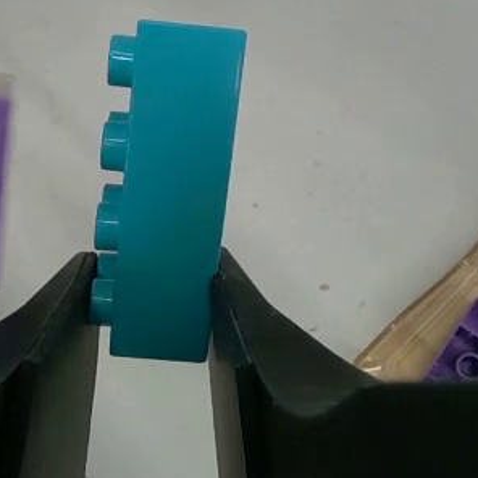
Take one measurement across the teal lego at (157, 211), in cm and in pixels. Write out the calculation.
Real size ≈ 6.6 cm
Edges: (140, 358), (180, 25)
Size in the image = √((180 − 140)² + (358 − 25)²) = 335 px
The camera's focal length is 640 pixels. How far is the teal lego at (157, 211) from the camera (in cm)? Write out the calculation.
Distance from the camera = focal length × real size ÷ size in the image = 640 × 6.6 ÷ 335 = 12.6 cm
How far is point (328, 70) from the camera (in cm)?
42.1
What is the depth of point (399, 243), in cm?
37.7
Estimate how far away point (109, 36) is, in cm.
51.0
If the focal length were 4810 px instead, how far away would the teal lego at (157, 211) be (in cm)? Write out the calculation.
Distance from the camera = focal length × real size ÷ size in the image = 4810 × 6.6 ÷ 335 = 94.8 cm
